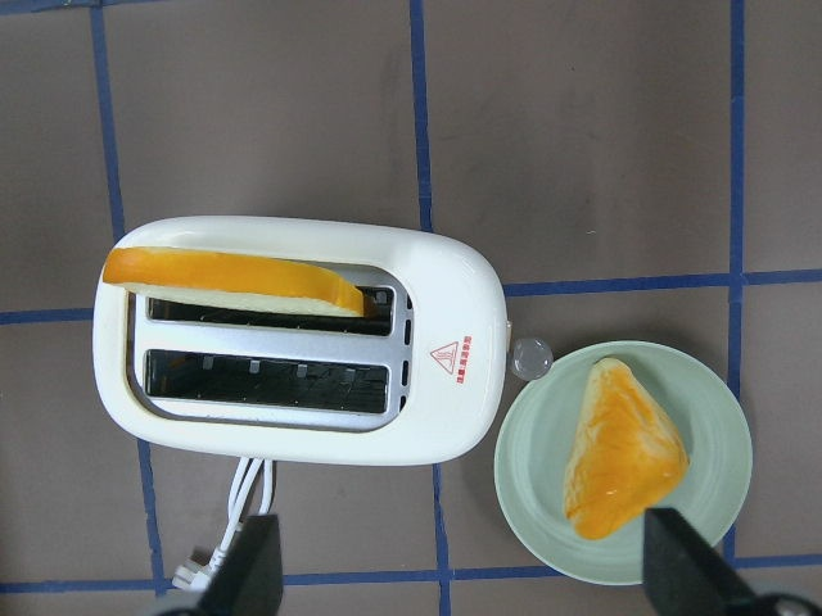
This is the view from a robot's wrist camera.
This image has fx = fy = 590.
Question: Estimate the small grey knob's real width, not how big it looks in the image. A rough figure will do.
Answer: About 1 inch

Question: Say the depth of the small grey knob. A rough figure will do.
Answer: About 13 inches

